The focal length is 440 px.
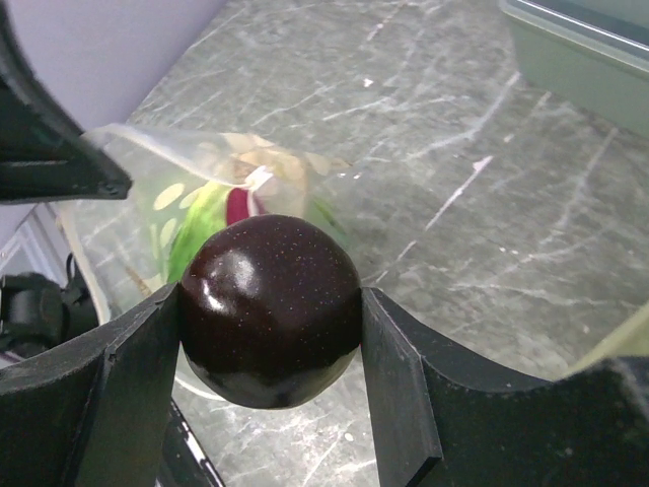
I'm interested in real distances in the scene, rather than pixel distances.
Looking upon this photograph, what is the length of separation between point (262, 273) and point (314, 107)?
470 mm

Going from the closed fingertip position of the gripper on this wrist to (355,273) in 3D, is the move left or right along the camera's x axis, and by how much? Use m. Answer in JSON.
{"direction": "right", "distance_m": 0.027}

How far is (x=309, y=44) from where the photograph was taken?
0.598 metres

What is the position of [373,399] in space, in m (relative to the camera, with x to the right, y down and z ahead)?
(0.014, 0.045, 0.129)

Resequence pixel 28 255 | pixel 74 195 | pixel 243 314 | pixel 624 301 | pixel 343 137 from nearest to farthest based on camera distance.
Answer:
pixel 243 314 < pixel 74 195 < pixel 624 301 < pixel 343 137 < pixel 28 255

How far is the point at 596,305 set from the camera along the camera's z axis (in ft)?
1.252

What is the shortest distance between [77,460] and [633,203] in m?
0.453

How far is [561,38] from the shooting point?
0.356m

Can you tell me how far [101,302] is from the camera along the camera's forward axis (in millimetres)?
571

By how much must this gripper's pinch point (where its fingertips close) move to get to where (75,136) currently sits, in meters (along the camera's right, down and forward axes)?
(-0.123, -0.078, 0.087)

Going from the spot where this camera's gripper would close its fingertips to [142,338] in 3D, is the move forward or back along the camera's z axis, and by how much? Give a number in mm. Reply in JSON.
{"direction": "back", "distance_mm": 46}

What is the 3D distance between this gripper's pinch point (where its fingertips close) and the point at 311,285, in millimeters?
23

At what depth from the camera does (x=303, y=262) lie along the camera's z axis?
0.132m

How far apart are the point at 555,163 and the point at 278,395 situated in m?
0.399

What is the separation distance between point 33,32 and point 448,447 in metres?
0.713

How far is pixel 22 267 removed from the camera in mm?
676

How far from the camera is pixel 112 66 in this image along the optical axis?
0.656 metres

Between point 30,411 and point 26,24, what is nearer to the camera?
point 30,411

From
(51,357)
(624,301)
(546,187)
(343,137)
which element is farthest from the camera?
(343,137)

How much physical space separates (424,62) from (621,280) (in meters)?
0.307

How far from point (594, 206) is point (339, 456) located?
325 mm

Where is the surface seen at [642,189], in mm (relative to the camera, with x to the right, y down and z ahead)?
(273, -47, 398)

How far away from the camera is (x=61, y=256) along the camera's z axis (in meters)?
0.647

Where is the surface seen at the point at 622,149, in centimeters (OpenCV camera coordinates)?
(26.7, -8.5, 41.3)

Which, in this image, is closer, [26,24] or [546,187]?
[546,187]

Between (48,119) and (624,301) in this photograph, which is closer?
(48,119)

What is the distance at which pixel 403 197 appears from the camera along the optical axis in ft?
1.563
